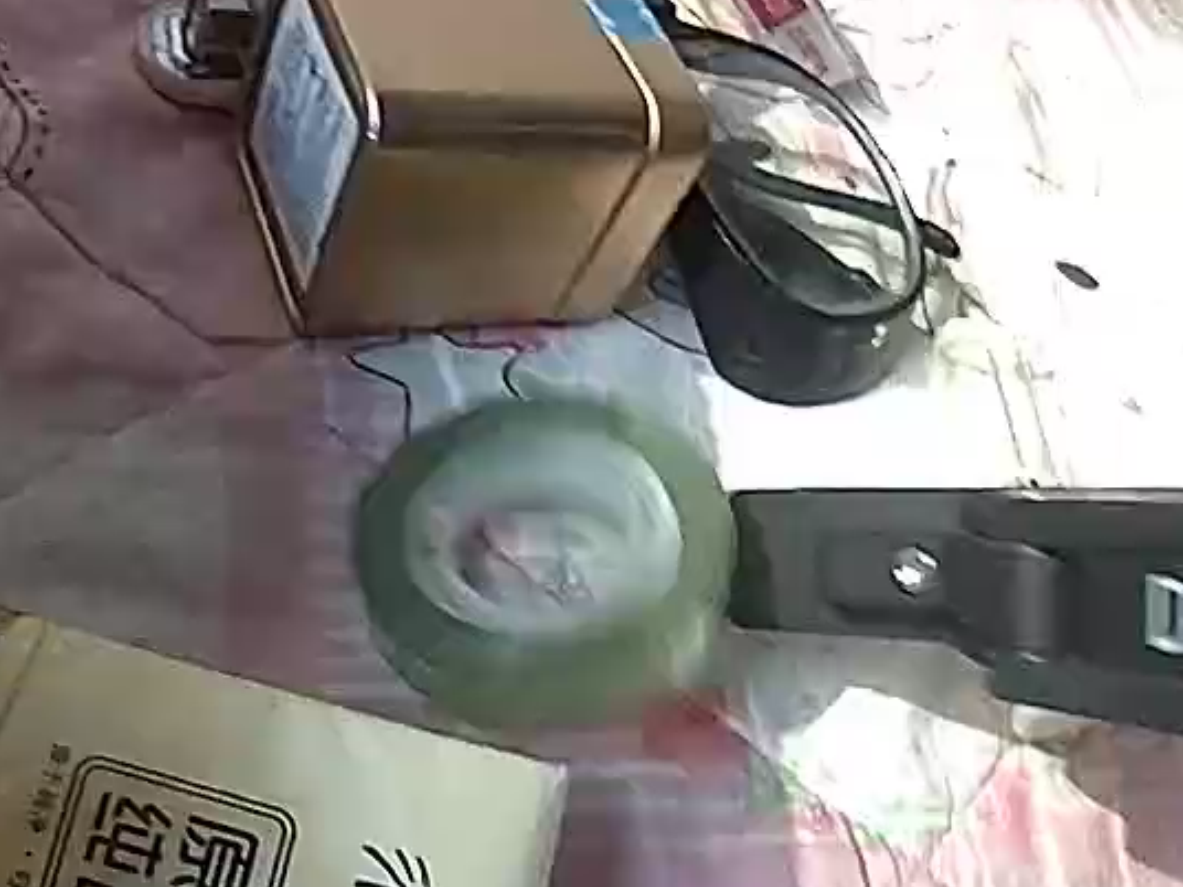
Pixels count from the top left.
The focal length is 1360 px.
The green tape roll @ <548, 554> width? Give it in inches. About 1.9 inches
In the actual world, the green tape roll @ <548, 554> is how far from the cardboard box @ <475, 126>? Give it in inches. About 2.2 inches
